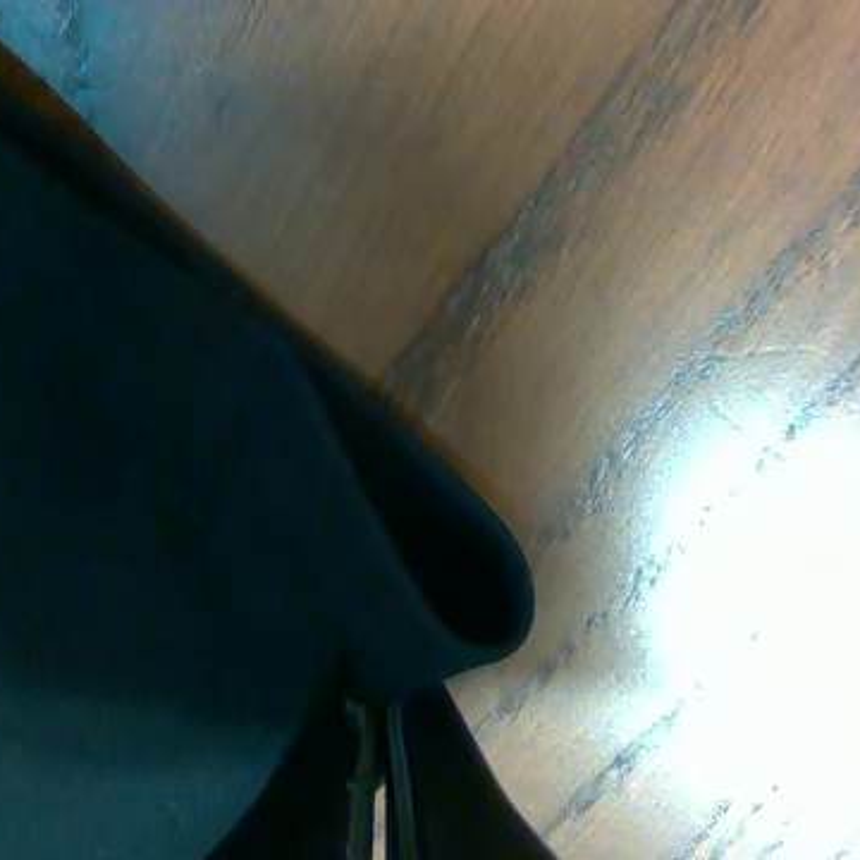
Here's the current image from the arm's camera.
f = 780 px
teleop check: sideways distance from claw to the dark cloth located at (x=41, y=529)? No need to be exact.

Left: 4 centimeters.

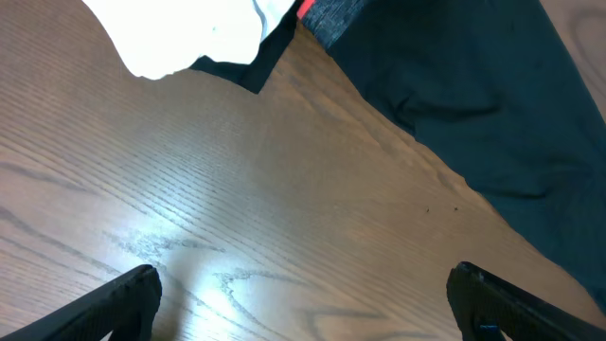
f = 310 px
teleop check: sideways distance from claw to the white garment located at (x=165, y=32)? No need to be exact.

Left: 11 centimeters.

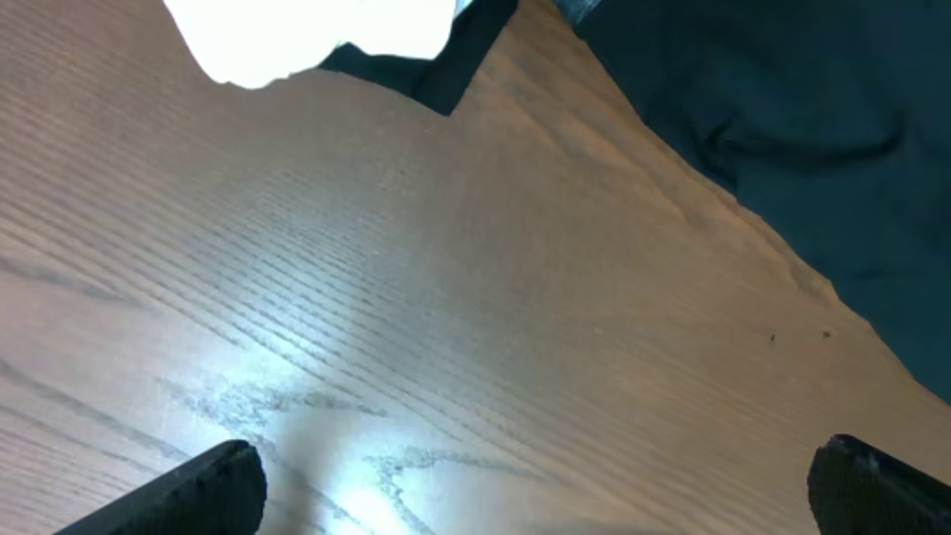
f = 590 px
teleop check: sideways distance from claw to the dark cloth located at (x=825, y=62)? No need to be exact.

Right: 17 centimeters.

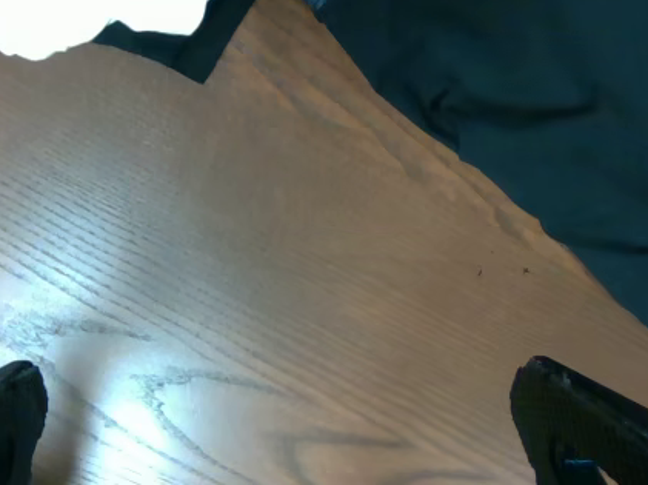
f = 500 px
teleop check: sideways distance from claw to the dark cloth located at (x=528, y=36)? No need to be exact.

Right: 17 centimeters.

